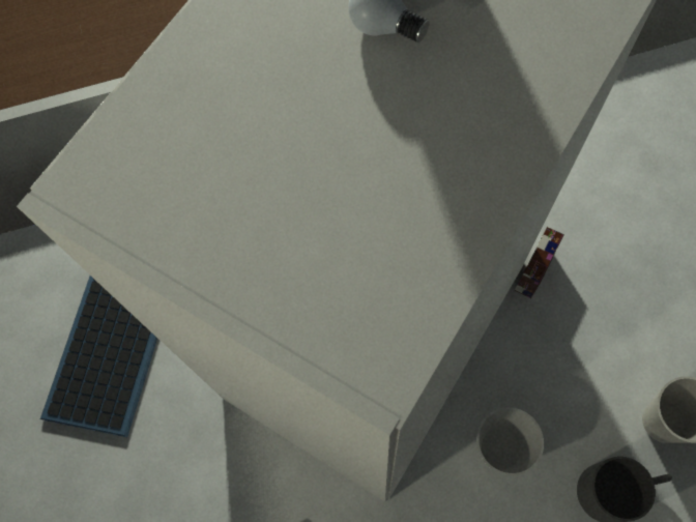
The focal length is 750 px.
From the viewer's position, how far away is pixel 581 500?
102.3 centimetres

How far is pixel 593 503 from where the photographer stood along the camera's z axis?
97.2 cm

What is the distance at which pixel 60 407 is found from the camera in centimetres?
110.0

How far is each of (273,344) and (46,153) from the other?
0.928 m

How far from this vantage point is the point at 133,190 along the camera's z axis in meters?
0.488

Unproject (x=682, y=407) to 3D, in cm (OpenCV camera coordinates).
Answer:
(47.6, 20.9, 106.1)

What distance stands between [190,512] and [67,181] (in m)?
0.692

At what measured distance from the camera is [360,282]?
45.9 cm

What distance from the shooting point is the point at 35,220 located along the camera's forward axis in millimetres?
491

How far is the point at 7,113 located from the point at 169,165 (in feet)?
2.506

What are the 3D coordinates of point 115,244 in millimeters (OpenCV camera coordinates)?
(-146, -10, 474)

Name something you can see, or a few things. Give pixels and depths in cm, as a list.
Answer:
- mug (617, 490): 103.5 cm
- cup (685, 412): 105.9 cm
- bulb (386, 19): 49.6 cm
- box (539, 262): 108.2 cm

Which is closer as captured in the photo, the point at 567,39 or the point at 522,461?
the point at 567,39

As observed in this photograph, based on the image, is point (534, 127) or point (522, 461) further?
point (522, 461)

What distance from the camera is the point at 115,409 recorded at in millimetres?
1093

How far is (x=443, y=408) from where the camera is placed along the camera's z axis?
1.090 m

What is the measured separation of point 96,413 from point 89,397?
0.028 meters

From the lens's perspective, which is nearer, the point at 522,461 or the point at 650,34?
the point at 522,461
